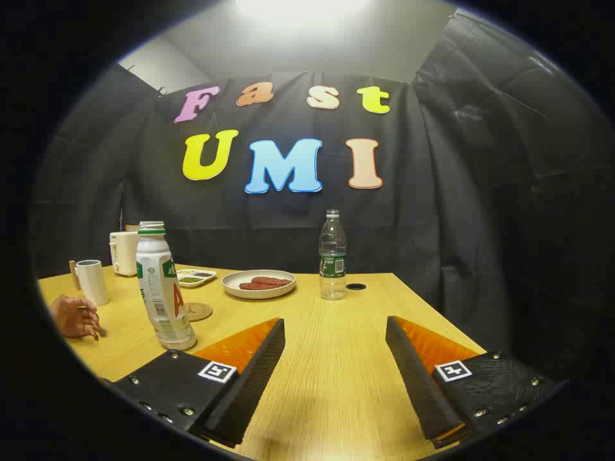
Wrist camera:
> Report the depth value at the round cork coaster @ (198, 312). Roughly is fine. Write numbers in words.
Three hundred forty-seven millimetres.
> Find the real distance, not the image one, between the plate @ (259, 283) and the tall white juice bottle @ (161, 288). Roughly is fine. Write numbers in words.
Three hundred fifty-five millimetres.
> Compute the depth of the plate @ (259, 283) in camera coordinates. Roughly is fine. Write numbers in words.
Five hundred forty-two millimetres.
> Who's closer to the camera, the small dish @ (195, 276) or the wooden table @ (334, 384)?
The wooden table.
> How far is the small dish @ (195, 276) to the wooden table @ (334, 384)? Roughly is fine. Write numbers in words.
Five hundred fifty-five millimetres.
